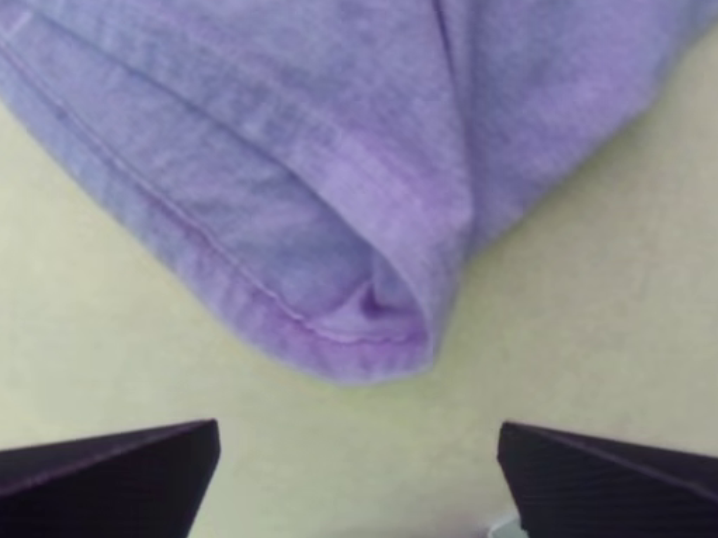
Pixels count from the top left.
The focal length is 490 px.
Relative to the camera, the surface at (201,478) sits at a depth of 95 millimetres.
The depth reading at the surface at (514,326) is 171 millimetres.
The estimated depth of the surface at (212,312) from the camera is 168 millimetres.
